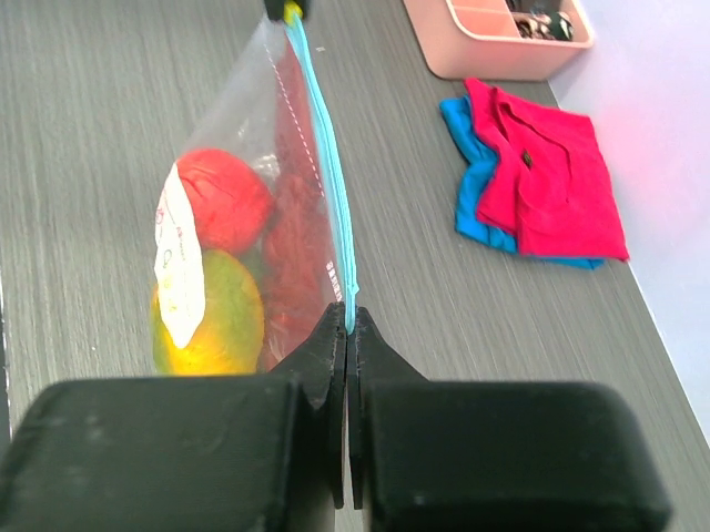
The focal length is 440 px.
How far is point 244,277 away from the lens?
255mm

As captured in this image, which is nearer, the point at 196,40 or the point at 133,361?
the point at 133,361

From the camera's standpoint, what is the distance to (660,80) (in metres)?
0.523

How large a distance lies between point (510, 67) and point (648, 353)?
1.375 feet

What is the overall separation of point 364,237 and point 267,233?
20.7cm

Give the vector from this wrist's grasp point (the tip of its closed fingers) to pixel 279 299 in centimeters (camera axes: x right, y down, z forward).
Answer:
(-4.2, 0.2, 10.3)

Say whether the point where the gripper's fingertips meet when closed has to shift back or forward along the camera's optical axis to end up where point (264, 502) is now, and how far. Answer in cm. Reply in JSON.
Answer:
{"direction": "back", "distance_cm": 11.7}

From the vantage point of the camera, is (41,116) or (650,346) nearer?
(41,116)

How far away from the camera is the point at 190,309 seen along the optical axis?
239 mm

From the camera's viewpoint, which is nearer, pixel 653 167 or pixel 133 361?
pixel 133 361

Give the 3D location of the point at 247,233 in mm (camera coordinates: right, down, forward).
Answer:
(-66, -20, 265)

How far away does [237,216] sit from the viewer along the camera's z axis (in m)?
0.265

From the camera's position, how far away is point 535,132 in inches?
21.93

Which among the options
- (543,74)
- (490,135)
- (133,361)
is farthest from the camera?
(543,74)

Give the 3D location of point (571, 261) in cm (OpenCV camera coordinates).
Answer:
(27.2, -0.6, 54.6)

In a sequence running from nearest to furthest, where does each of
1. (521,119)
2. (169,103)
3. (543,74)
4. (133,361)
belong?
(133,361) → (169,103) → (521,119) → (543,74)

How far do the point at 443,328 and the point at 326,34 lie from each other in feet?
1.271

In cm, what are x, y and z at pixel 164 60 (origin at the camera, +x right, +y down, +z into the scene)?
(-20.1, -21.5, 45.2)

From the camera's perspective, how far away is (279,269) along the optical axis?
0.832ft

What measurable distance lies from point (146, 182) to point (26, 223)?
101mm

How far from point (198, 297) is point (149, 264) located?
170 mm

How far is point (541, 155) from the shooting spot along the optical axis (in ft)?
1.728

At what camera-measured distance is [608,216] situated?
1.750 feet

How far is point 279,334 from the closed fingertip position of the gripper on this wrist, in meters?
0.112

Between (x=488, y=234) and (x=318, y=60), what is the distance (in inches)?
11.47

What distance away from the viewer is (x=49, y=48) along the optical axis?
16.27 inches

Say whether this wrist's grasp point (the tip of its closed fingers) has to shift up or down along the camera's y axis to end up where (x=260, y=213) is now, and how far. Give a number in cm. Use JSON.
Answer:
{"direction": "up", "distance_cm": 5.1}
